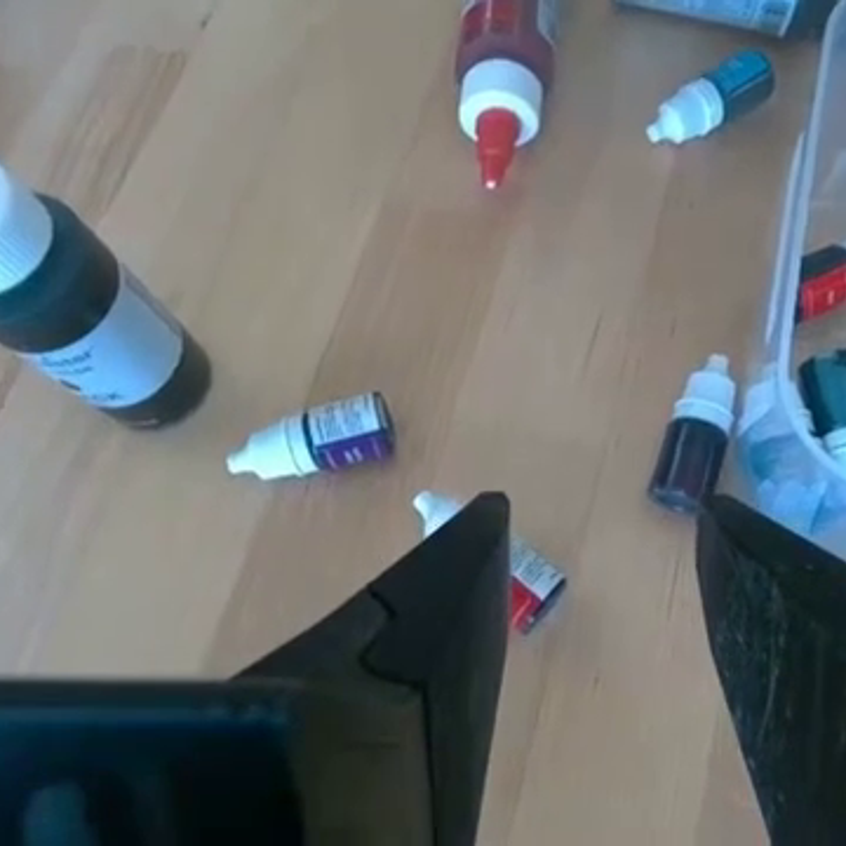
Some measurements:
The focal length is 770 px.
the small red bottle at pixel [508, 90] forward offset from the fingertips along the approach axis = 17.4 centimetres
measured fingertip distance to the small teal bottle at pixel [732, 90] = 21.0 centimetres
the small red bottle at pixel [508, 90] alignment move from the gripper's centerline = 1.8 centimetres left / 7.0 centimetres up
